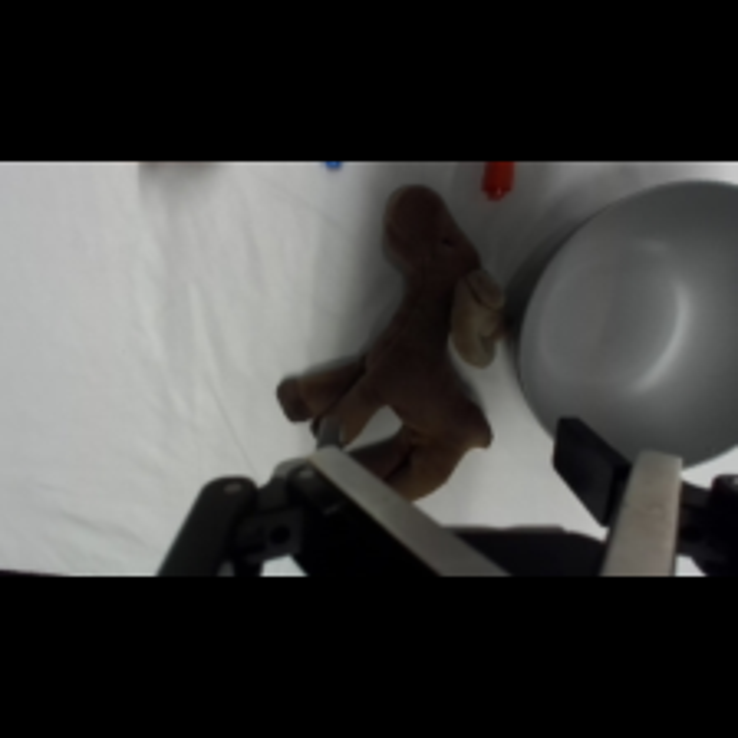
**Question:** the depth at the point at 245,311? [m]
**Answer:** 0.294m, roughly.

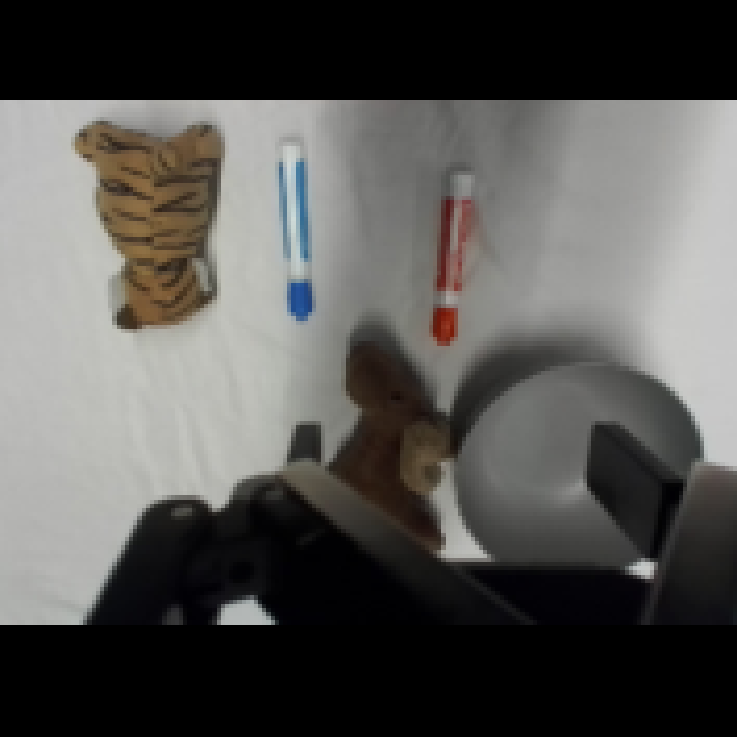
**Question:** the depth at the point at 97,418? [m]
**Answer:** 0.414m, roughly.

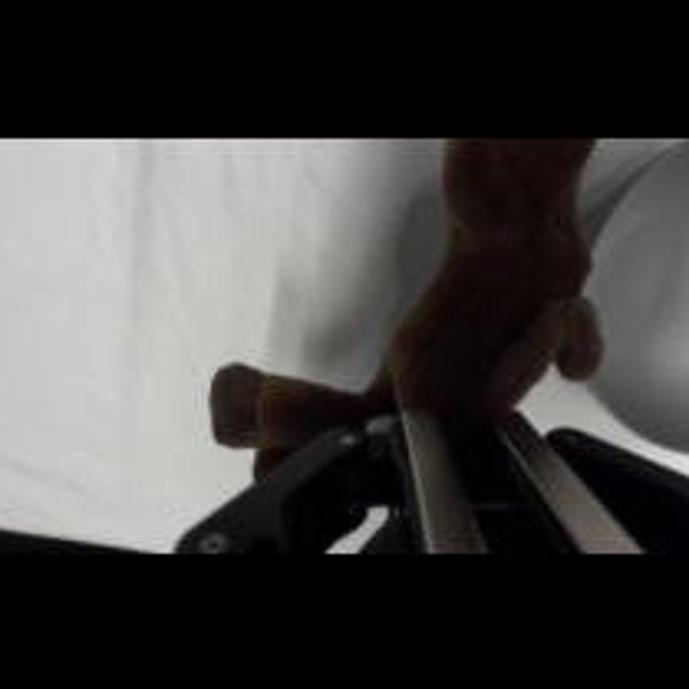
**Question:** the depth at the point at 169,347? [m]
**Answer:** 0.282m, roughly.

